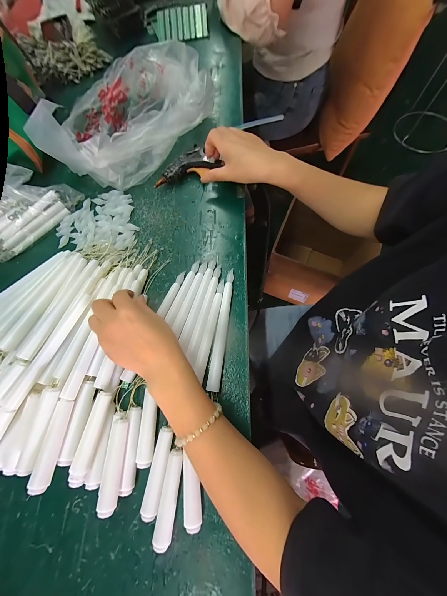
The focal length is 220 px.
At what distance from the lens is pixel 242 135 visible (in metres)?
0.319

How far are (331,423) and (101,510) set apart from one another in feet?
0.908

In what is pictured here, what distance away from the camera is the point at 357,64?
66.7 cm

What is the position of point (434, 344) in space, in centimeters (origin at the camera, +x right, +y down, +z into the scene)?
(18.2, 4.0, 18.7)

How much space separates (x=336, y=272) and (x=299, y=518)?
2.125 feet

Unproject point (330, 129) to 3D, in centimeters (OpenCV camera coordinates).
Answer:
(40.5, -63.9, 82.1)

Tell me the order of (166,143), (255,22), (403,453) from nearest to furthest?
(403,453)
(166,143)
(255,22)

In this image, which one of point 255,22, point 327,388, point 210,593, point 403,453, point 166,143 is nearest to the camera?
point 403,453

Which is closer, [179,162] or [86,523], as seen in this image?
[86,523]

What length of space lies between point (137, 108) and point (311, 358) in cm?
60.3

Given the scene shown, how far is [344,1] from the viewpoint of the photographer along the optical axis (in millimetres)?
601

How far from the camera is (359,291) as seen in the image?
0.337 metres

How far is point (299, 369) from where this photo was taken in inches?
16.89

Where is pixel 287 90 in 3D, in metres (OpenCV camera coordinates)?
(0.217, -0.706, 0.739)

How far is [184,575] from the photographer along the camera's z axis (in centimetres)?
23.5

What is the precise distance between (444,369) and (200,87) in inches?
21.49

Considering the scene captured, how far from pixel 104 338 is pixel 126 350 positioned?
1.17 inches

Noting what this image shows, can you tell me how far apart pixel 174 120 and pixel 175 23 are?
435 millimetres

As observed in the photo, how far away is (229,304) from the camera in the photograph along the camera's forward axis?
1.042ft

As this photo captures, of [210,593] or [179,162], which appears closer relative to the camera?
[210,593]

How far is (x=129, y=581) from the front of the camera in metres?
0.235

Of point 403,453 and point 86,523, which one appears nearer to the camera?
point 403,453

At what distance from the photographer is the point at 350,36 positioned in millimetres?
652
